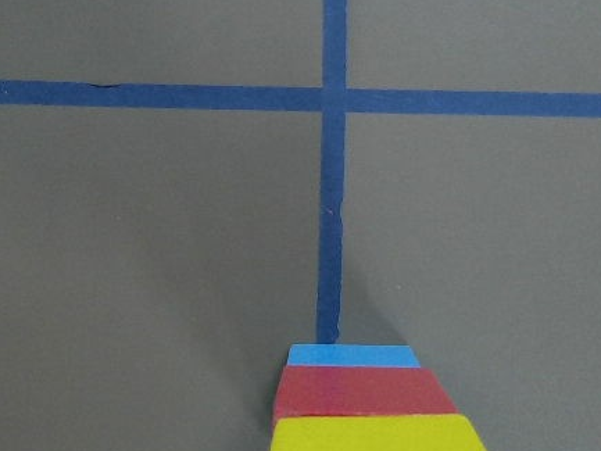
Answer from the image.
* **range to the spot at [558, 435]:** 27.1 cm.
* **range to the spot at [497, 357]:** 27.0 cm.
* **range to the spot at [102, 149]:** 27.2 cm.
* **range to the spot at [6, 164]:** 27.4 cm.
